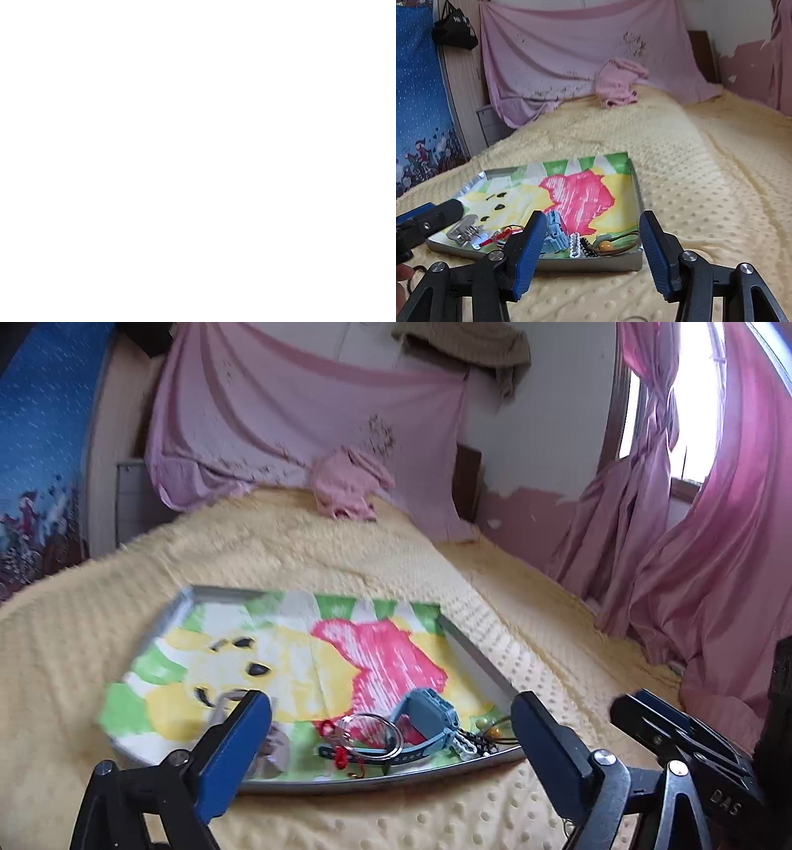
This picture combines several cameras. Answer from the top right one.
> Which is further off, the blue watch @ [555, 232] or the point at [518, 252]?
The blue watch @ [555, 232]
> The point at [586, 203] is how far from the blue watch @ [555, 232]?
11.7 cm
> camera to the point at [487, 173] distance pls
45.8 cm
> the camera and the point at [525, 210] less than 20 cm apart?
No
